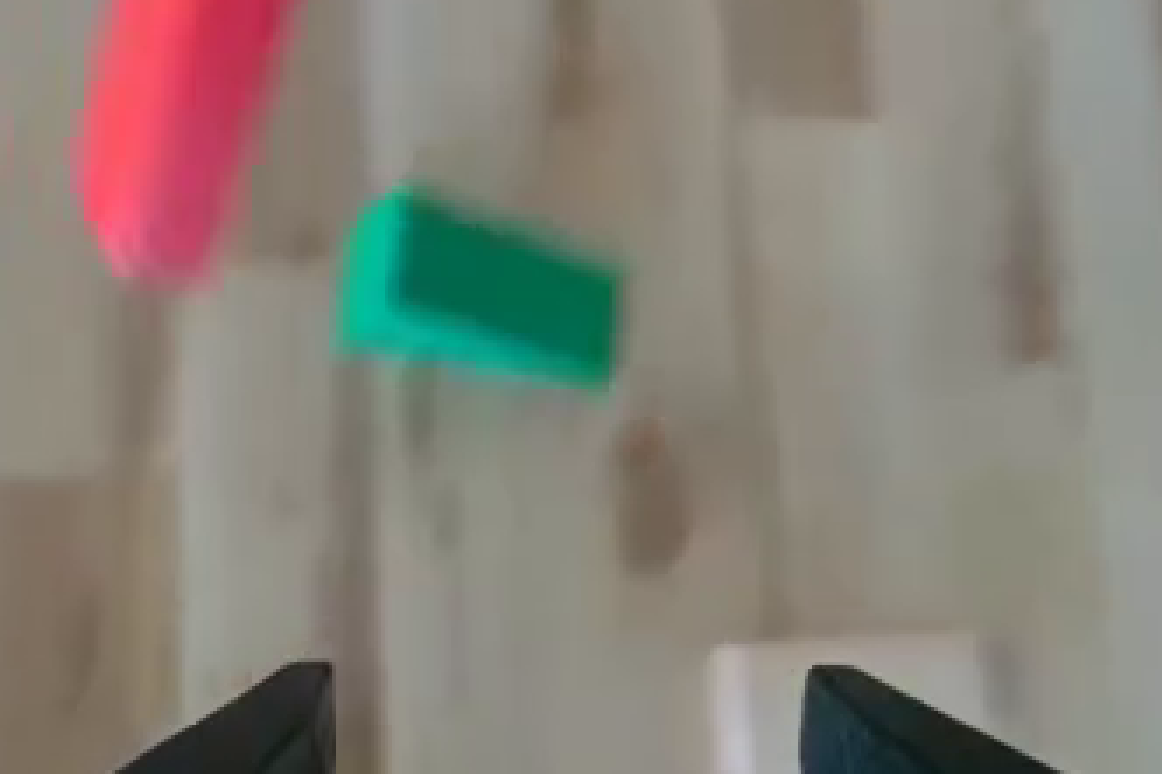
### Which edge of the image, right or left, should be trimmed inward to remove the green block seen at [470, 292] while keeping the plain wood block seen at [932, 667]?
a: left
b: right
a

### Which side of centre would the plain wood block seen at [932, 667] appear on in a copy of this photo wrongly mirrored left-to-right twice, right or left?
a: right
b: left
a

